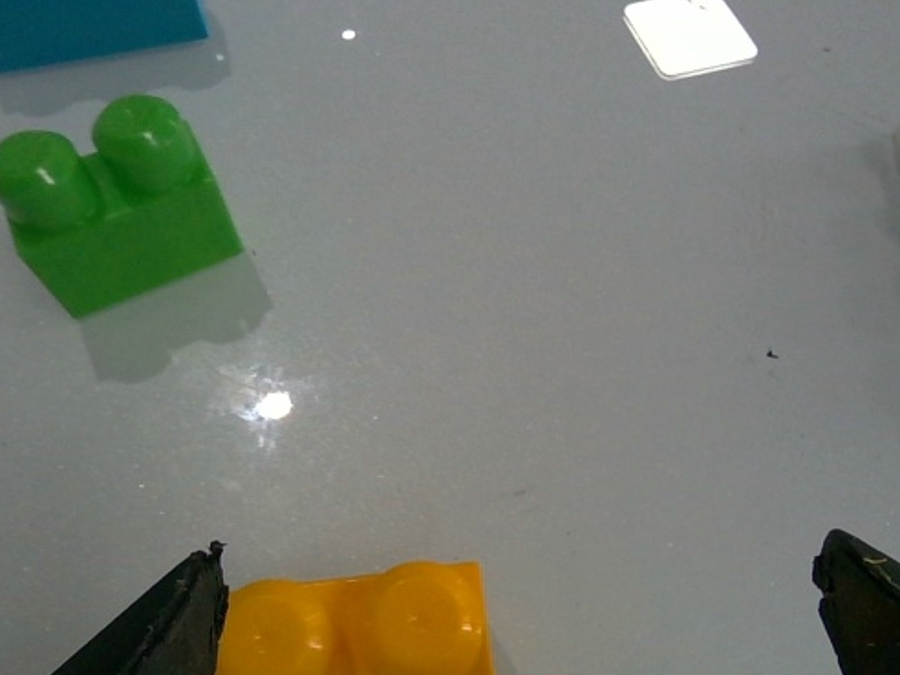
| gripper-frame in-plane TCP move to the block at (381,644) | 1 inch to the left and 2 inches down. |
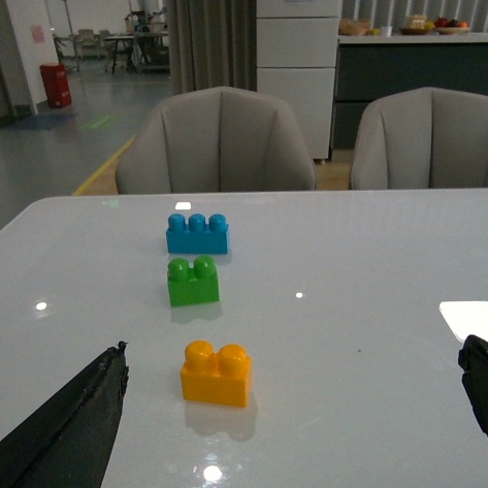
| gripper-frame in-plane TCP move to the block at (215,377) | 1 inch to the left and 9 inches down. |
